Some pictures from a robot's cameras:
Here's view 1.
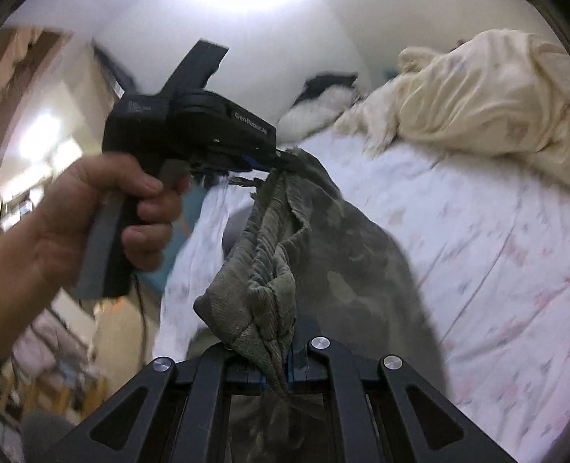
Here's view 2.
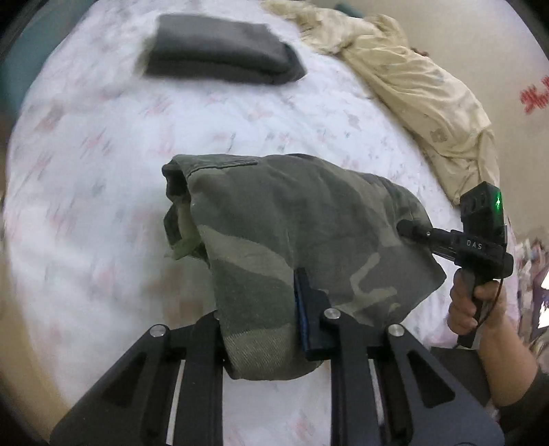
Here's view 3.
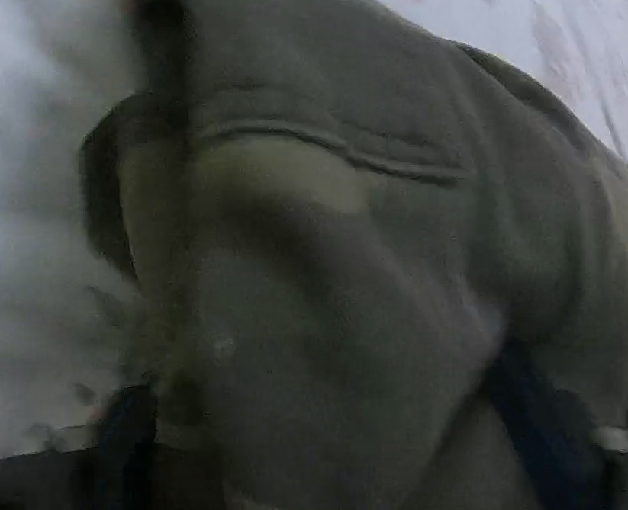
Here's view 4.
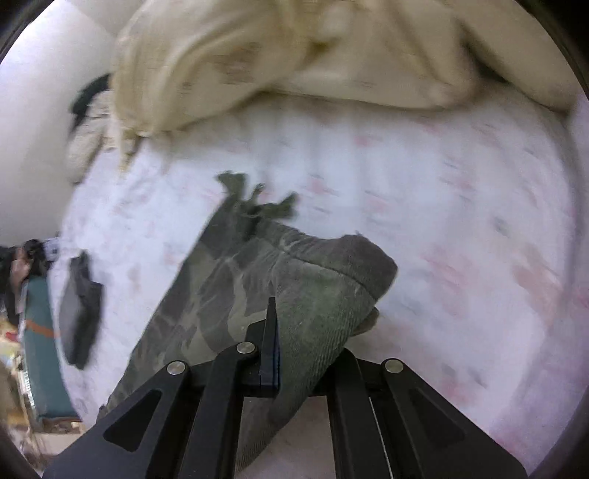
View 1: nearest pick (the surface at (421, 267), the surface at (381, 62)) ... the surface at (421, 267)
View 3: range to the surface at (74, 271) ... 10.9 cm
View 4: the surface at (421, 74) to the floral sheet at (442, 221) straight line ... 15.5 cm
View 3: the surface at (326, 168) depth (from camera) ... 8.4 cm
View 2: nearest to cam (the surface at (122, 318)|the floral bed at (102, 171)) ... the surface at (122, 318)
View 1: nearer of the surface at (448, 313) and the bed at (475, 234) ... the surface at (448, 313)
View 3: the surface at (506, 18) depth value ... 23.6 cm
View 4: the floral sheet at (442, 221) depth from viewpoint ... 16.9 cm
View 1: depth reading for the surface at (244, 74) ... 141.1 cm
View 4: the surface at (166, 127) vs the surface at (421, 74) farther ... the surface at (166, 127)
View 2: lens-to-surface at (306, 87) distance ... 42.3 cm
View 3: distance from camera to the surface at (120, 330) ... 11.4 cm
